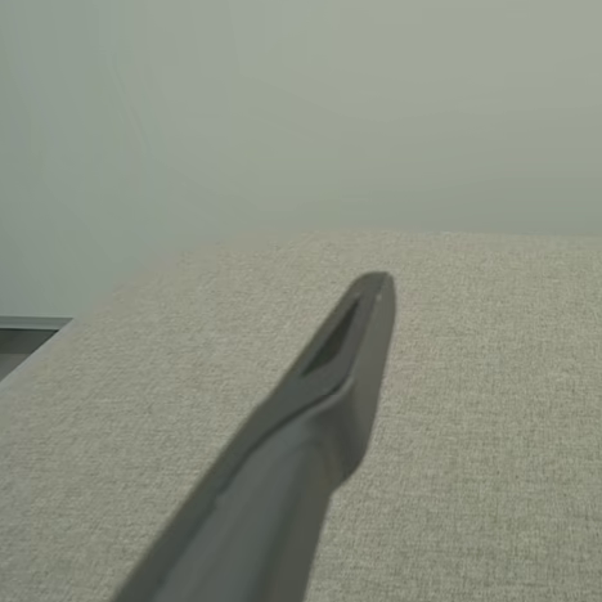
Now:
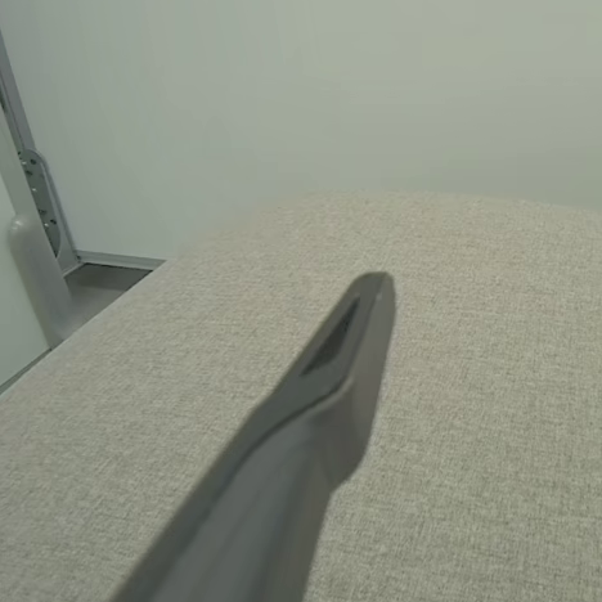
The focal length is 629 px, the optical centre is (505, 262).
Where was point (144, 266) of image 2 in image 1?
[52, 326]
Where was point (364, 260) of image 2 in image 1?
[272, 313]
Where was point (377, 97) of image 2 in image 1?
[290, 131]
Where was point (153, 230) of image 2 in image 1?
[58, 287]
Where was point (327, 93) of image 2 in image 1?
[237, 130]
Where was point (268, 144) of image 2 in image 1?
[178, 188]
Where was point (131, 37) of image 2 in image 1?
[20, 86]
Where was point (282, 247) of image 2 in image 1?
[183, 306]
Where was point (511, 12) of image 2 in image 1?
[421, 37]
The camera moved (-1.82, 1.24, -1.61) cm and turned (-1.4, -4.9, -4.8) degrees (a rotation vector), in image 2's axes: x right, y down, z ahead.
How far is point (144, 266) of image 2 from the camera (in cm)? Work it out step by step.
Match in image 1: (52, 326)
Lens distortion: too large to triangulate
Estimated depth ≈ 93.8 cm
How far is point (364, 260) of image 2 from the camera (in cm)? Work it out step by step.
Match in image 1: (272, 313)
Lens distortion: small
With the camera's turn undone = (272, 313) rotated by (1.4, 4.9, 4.8) degrees = (329, 279)
Disparity in x = 329 - 364 = -35 px
Pixels from centre = 329 - 505 = -176 px
Depth = (focal length · move right - pixels from centre · move ahead) / disparity = (629 · (-1.82) - (-176) · (-1.61)) / (-35) = (-1144.78 - 283.36) / (-35) = -1428.14 / (-35) = 40.8 cm
